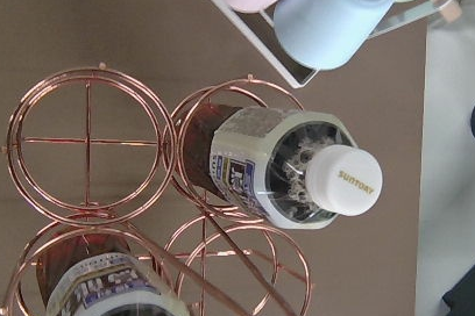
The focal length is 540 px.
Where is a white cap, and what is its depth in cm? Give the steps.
Pixel: (344, 174)
Edges: (306, 170), (381, 189)
Apparent span = sqrt((381 - 306)**2 + (189 - 170)**2) = 77 px
True span ~ 3.7 cm
Depth = focal length * true span / apparent span = 540 * 3.7 / 77 = 25.9 cm
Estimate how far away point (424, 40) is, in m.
0.592
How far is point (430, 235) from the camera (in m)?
0.726
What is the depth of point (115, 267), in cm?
30.5
